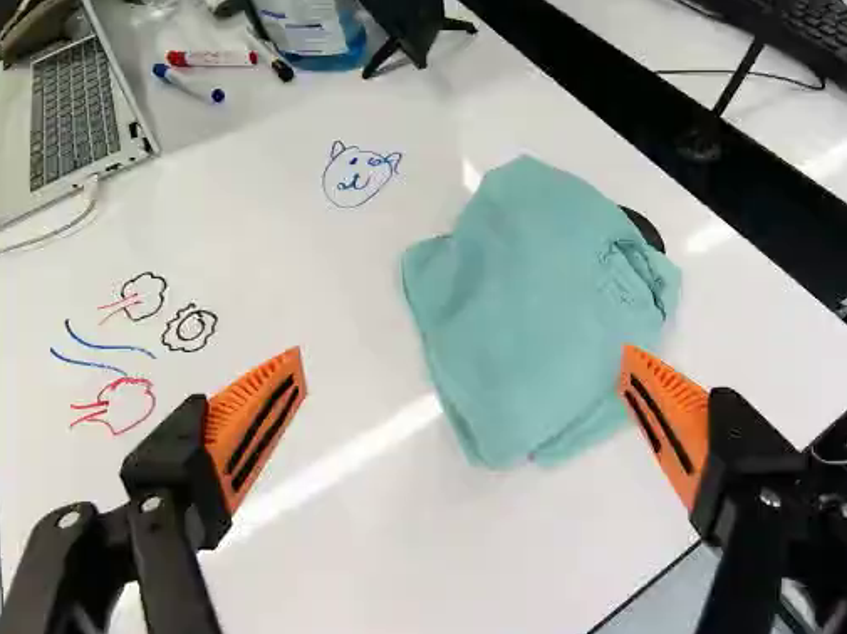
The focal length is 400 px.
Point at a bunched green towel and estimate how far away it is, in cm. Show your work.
Position in the image: (537, 311)
Edge pixels: (443, 407), (633, 221)
Apparent span = sqrt((633 - 443)^2 + (407 - 221)^2) = 266 px
True span: about 20.1 cm
Distance from the camera = focal length * true span / apparent span = 400 * 20.1 / 266 = 30.2 cm
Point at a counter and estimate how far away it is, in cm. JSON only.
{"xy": [361, 554], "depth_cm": 25.0}
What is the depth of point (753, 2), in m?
0.431
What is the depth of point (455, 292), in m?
0.310
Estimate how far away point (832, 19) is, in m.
0.418
